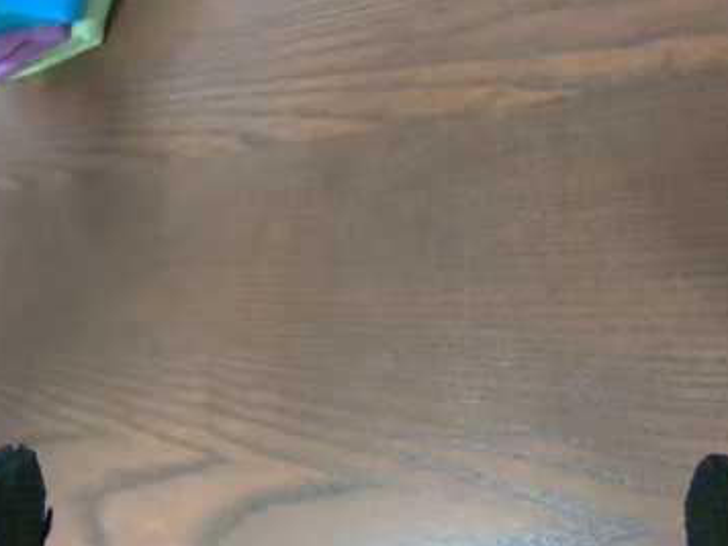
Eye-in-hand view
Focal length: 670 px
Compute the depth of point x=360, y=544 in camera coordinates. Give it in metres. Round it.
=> 0.28 metres.
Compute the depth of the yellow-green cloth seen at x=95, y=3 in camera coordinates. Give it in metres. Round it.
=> 0.54 metres.
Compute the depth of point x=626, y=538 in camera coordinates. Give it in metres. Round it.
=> 0.23 metres.
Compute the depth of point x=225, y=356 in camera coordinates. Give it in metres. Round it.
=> 0.36 metres.
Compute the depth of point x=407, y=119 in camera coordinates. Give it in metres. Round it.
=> 0.34 metres.
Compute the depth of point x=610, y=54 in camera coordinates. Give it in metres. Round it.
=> 0.29 metres.
